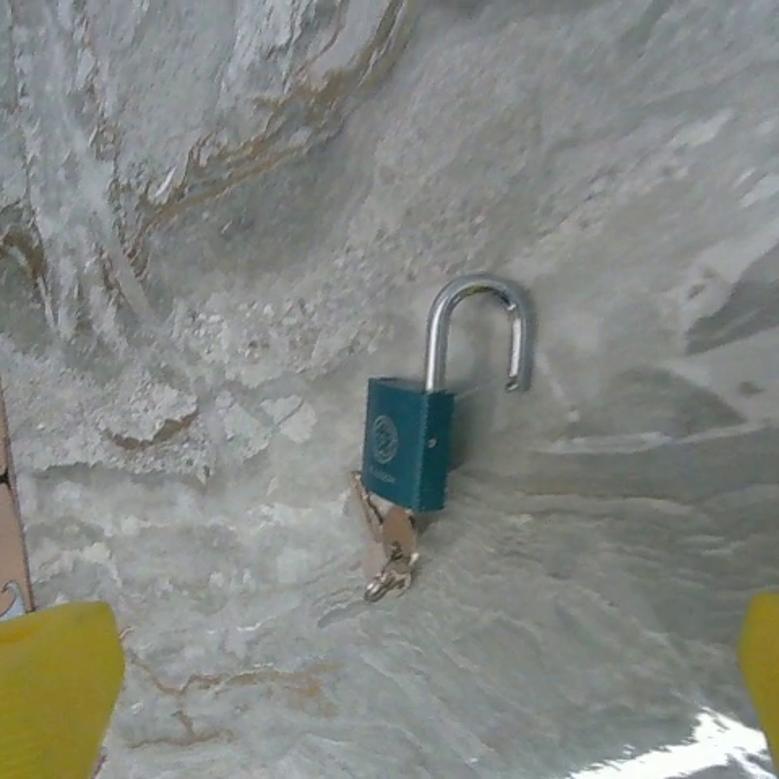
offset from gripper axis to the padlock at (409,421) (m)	left 0.00, then up 0.01
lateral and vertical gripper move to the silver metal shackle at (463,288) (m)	right 0.01, then up 0.03
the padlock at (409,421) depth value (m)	0.13
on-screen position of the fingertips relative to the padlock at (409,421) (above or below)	below
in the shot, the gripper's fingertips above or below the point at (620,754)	above
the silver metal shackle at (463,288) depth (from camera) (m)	0.14
